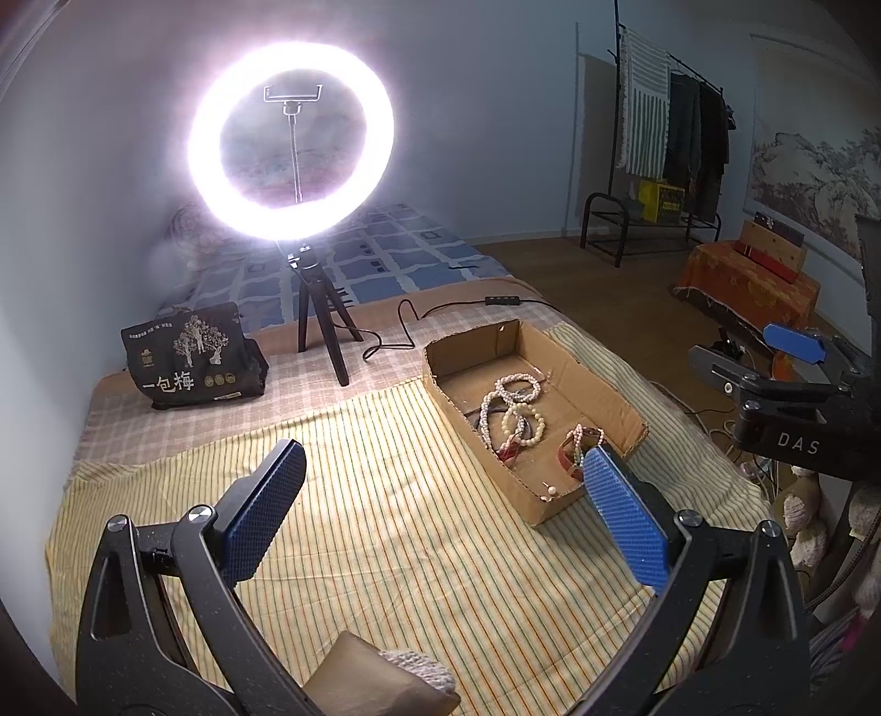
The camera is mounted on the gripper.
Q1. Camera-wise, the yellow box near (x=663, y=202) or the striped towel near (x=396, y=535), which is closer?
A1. The striped towel

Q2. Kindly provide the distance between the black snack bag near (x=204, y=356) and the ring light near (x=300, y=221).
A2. 0.238 metres

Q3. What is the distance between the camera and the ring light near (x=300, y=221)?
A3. 0.392 metres

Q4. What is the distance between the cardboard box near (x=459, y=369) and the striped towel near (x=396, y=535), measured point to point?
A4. 0.257 metres

